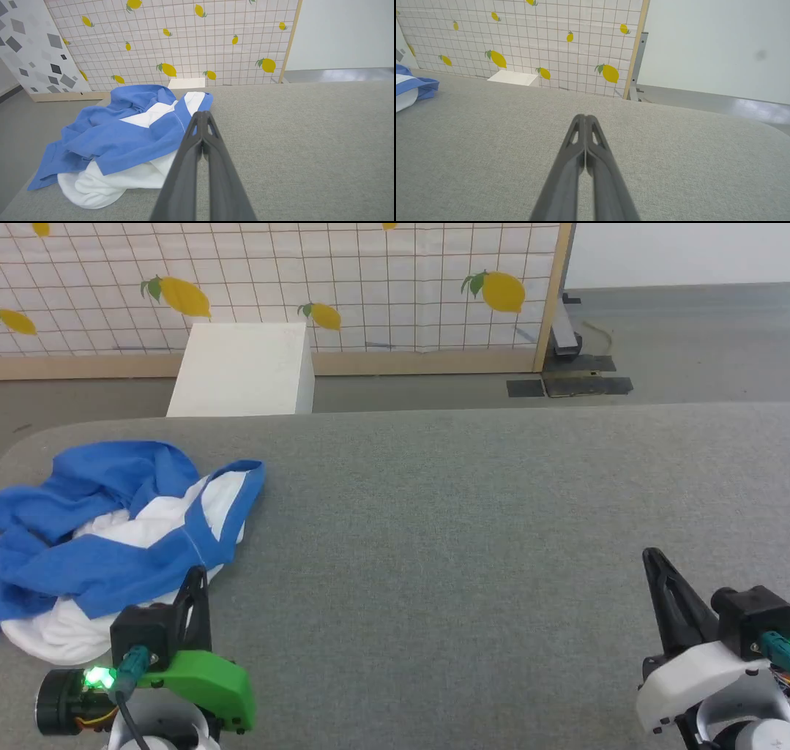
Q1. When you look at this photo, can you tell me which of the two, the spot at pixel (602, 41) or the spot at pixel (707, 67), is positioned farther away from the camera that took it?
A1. The spot at pixel (707, 67)

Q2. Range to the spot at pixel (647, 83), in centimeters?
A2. 112.2 cm

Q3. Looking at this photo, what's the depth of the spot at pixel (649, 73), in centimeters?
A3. 108.2 cm

